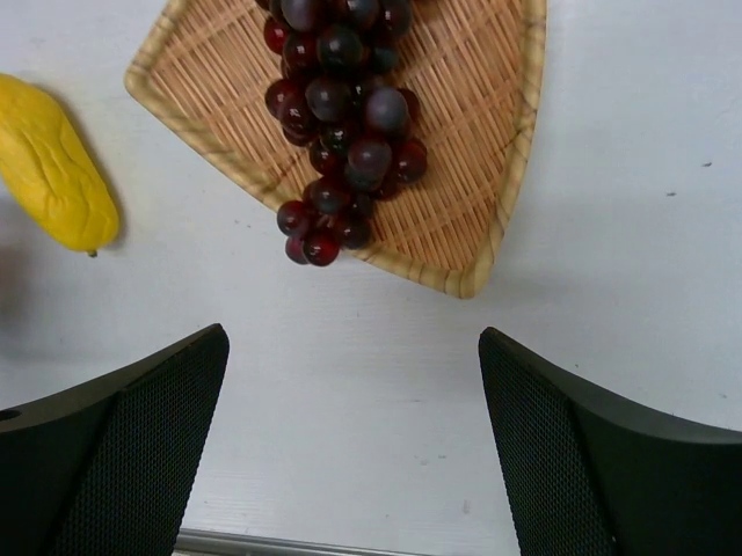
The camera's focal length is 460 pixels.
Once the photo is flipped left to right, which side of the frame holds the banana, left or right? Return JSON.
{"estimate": "right"}

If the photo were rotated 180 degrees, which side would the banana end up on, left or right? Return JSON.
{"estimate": "right"}

